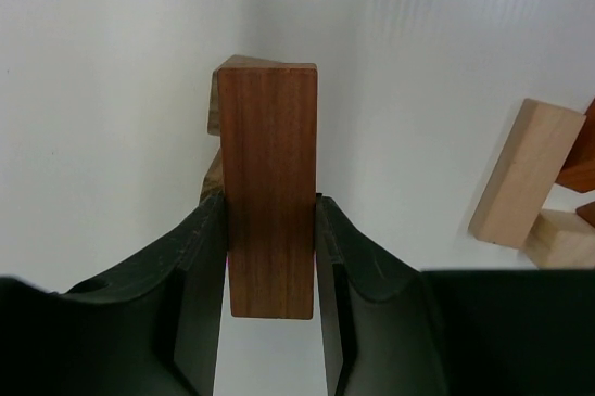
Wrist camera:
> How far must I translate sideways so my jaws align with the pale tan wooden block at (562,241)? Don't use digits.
Right sixteen centimetres.
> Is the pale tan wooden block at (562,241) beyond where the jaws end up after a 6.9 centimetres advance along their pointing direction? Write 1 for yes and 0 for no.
0
